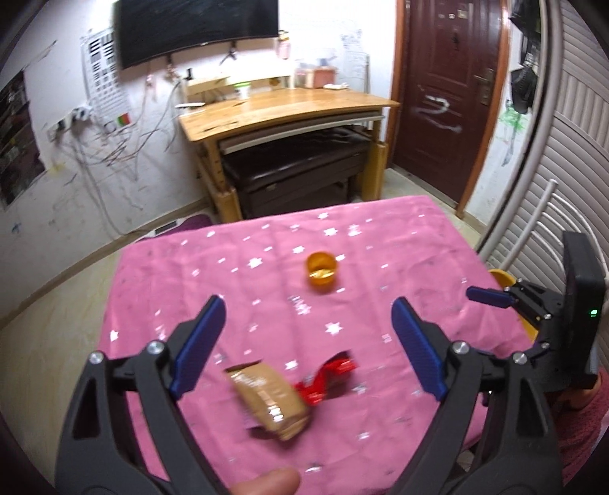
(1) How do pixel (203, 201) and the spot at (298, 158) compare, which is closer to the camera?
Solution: The spot at (298, 158) is closest.
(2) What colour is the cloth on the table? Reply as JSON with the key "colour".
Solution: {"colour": "pink"}
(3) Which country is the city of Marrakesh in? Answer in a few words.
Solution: Morocco
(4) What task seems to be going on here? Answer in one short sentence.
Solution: Someone seems to be using hand-held grippers to handle small items on a table.
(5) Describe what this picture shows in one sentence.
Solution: Black grippers with blue pads reach over a table with a pink star-patterned cloth, which holds a small amber cup, a brown packet and a shiny red item, with a wooden desk and a door behind.
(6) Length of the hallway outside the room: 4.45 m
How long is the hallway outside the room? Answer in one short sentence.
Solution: The hallway outside the room is 4.45 m long.
